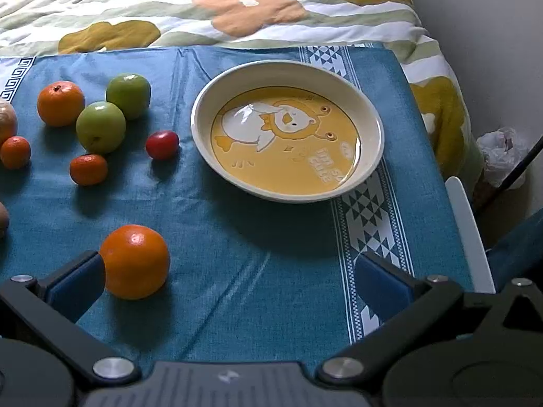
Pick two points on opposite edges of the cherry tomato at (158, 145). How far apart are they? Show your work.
Actual size ≈ 3.3 cm
Edge pixels: (145, 145), (178, 145)
Apparent size = 178 - 145 = 33 px
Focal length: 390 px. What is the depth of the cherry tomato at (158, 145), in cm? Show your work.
Distance from the camera = focal length * actual size / apparent size = 390 * 3.3 / 33 = 39.0 cm
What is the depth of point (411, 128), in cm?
41.9
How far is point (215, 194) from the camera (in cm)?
37.2
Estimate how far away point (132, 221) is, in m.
0.354
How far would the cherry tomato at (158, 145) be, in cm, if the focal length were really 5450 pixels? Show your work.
Distance from the camera = focal length * actual size / apparent size = 5450 * 3.3 / 33 = 545.0 cm
